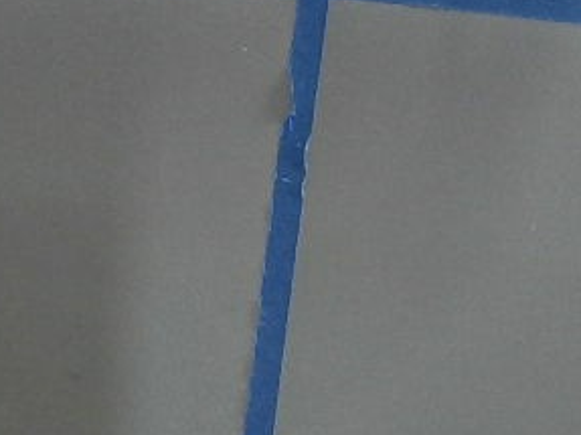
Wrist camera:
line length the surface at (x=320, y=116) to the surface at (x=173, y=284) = 74 mm.
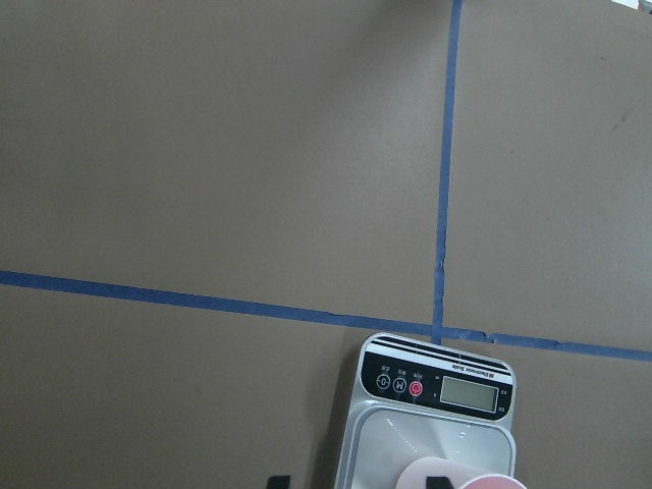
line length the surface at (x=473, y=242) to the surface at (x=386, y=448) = 204 mm.
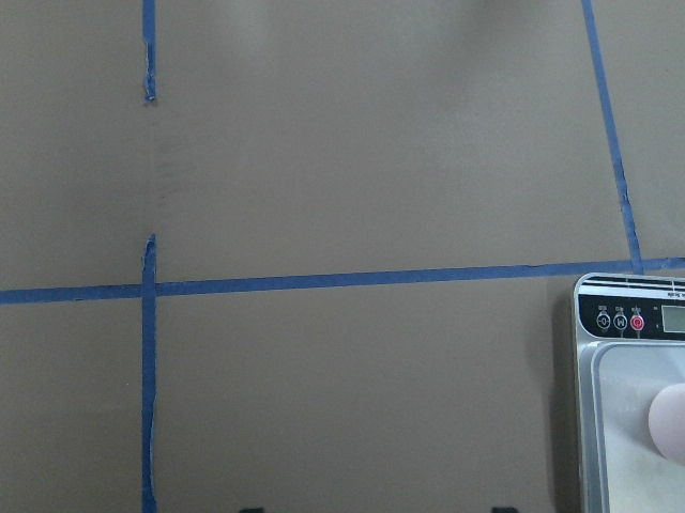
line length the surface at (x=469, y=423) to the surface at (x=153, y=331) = 246 mm.
